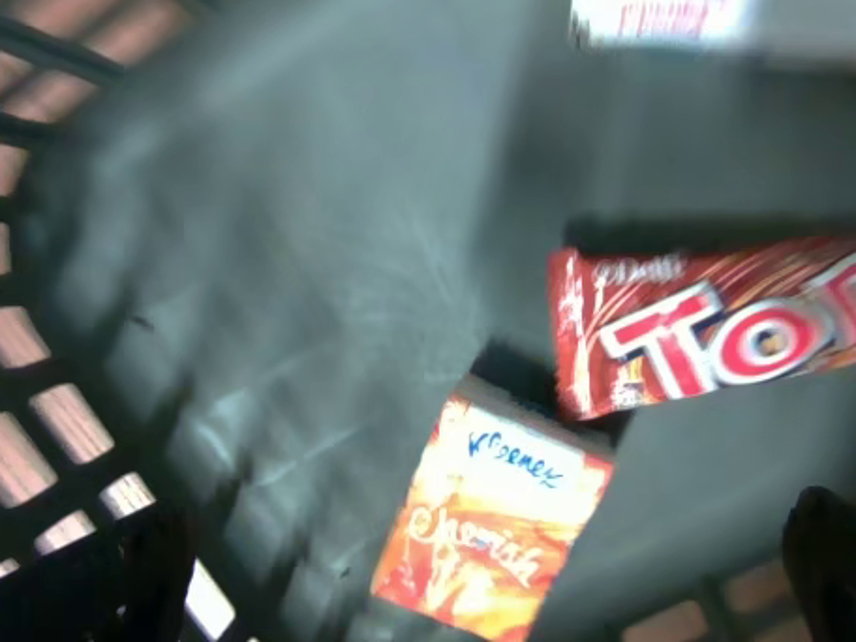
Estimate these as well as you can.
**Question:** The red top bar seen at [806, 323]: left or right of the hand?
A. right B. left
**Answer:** A.

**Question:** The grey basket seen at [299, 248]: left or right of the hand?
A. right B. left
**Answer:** B.

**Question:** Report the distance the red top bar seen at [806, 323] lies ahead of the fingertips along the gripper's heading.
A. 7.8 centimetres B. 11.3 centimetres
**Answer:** A.

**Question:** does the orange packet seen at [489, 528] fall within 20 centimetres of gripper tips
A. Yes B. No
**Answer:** A.

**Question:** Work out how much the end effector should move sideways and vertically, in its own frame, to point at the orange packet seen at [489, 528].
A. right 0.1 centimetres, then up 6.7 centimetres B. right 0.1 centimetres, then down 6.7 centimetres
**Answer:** B.

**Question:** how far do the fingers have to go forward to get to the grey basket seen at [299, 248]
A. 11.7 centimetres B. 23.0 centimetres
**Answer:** A.

